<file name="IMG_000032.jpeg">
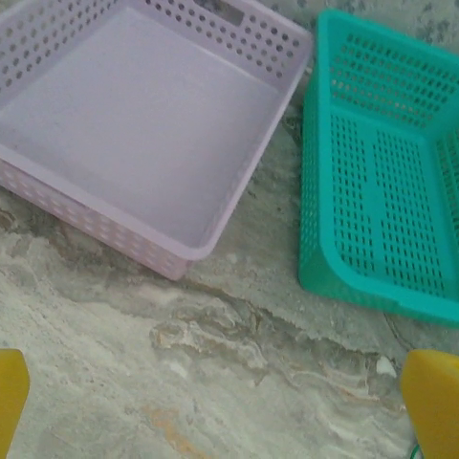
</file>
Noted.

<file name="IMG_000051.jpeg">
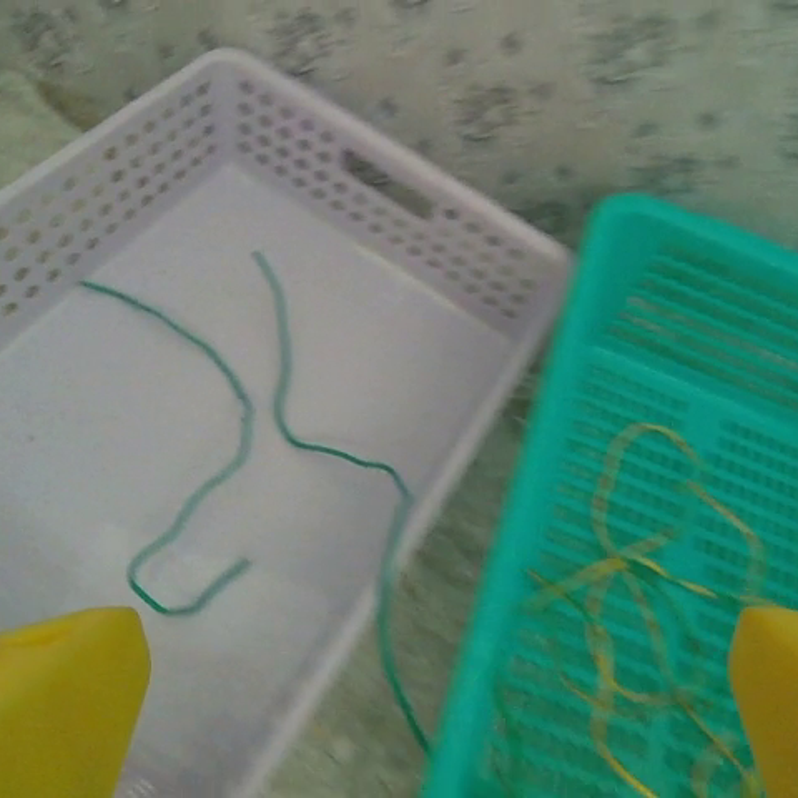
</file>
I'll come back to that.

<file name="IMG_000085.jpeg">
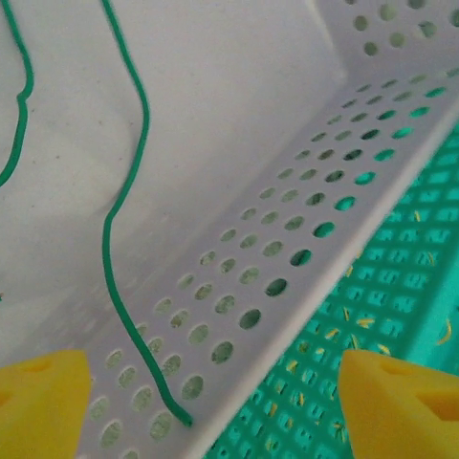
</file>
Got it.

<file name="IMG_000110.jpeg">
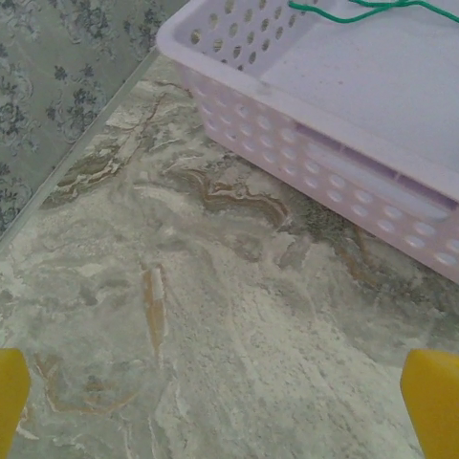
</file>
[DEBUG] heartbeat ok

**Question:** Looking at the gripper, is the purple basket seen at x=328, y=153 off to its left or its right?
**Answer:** right

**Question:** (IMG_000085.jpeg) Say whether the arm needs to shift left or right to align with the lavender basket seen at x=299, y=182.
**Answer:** right

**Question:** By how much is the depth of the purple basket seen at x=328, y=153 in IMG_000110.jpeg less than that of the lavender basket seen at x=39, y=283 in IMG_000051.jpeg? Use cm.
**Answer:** 19.4 cm

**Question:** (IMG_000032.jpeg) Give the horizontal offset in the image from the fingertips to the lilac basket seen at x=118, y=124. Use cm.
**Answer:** 10.1 cm to the left

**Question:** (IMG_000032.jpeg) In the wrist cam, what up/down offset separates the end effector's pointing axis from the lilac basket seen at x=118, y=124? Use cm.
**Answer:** 0.1 cm up

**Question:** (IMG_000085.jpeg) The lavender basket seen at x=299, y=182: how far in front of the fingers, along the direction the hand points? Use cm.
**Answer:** 10.0 cm

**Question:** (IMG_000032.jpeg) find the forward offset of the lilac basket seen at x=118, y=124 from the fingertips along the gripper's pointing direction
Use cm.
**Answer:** 33.8 cm

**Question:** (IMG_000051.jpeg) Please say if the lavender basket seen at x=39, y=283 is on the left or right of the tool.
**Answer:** left

